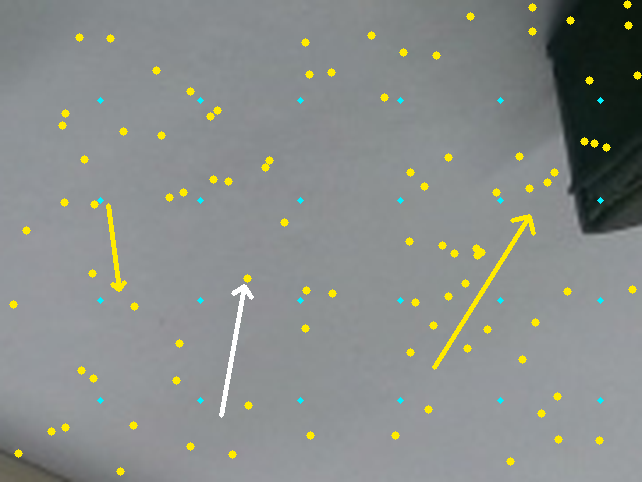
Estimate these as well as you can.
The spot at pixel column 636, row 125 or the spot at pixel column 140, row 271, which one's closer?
the spot at pixel column 636, row 125

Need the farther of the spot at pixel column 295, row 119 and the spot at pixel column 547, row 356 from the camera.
the spot at pixel column 547, row 356

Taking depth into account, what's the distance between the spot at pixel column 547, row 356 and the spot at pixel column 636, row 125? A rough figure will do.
5 cm

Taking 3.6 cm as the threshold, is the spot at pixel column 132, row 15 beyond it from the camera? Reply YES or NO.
YES

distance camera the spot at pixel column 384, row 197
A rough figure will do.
10 cm

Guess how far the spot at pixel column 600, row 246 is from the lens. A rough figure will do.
11 cm

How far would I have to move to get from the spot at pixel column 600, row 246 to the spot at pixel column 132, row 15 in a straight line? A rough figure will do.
7 cm

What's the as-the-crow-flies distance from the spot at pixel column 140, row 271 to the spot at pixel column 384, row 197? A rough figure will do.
3 cm

